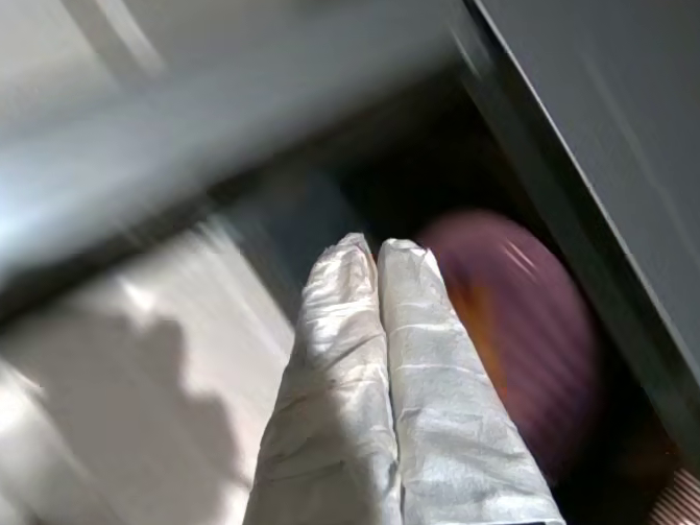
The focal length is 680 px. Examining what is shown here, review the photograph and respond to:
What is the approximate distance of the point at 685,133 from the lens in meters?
0.331

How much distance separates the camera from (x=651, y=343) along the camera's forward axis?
0.944ft

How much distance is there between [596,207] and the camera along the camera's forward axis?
0.275 metres

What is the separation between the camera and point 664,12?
0.344 metres

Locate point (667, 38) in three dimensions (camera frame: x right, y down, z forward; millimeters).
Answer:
(151, -107, 341)

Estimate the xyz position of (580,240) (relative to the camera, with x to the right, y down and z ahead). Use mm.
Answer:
(93, -8, 283)

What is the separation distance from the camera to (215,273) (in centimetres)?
48.4

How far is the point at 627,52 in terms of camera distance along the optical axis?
1.031 ft

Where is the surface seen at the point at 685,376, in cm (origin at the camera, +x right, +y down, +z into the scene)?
(13.9, 4.8, 28.9)

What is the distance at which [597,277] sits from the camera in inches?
11.29

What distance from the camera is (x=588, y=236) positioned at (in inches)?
11.05

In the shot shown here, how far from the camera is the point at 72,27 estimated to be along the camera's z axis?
46.0cm
